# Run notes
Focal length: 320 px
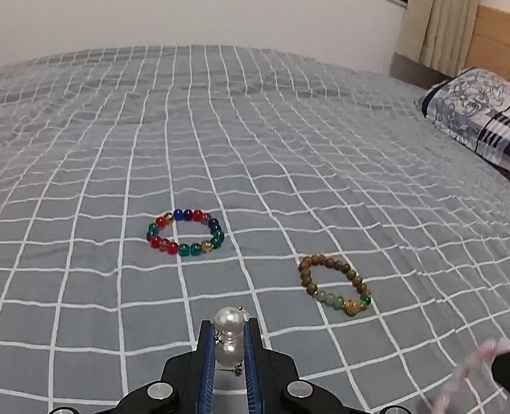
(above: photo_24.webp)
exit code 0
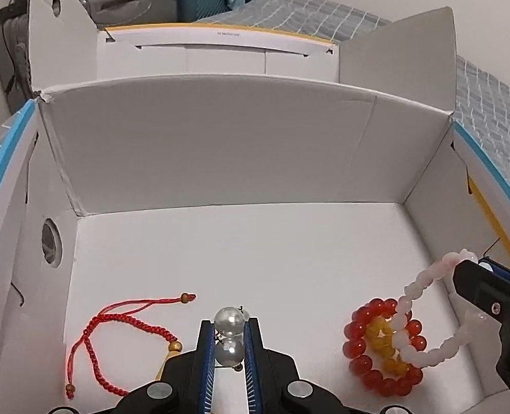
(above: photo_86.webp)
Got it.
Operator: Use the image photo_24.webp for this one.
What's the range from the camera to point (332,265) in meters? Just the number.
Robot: 0.266
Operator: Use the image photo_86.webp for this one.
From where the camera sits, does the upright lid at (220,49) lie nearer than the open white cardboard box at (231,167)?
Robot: nope
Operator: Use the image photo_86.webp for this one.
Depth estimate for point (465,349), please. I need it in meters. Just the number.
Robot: 0.214
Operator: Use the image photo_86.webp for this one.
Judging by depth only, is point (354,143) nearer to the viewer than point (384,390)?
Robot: nope
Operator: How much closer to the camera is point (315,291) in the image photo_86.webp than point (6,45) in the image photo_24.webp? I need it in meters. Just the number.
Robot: 0.553
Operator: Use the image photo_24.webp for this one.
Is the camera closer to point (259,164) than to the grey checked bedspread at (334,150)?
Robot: yep
